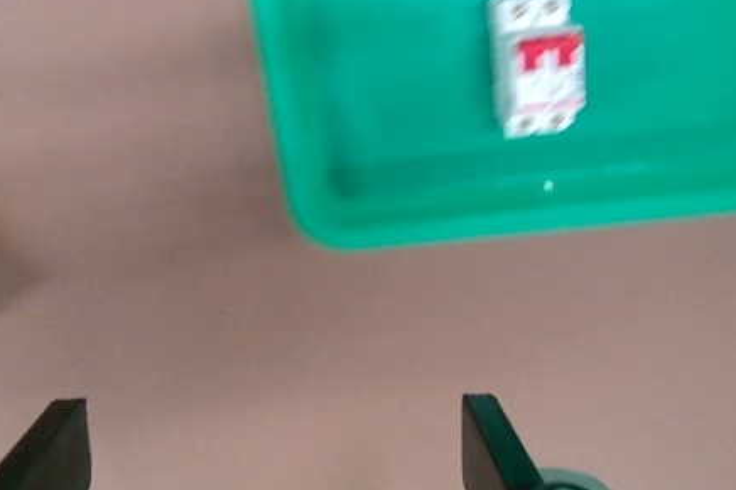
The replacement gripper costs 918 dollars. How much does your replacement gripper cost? The replacement gripper costs 918 dollars.
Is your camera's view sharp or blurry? The view is somewhat blurry, with soft edges on the objects.
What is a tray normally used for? Holding or carrying things
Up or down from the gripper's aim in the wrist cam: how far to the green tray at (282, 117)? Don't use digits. Six centimetres up
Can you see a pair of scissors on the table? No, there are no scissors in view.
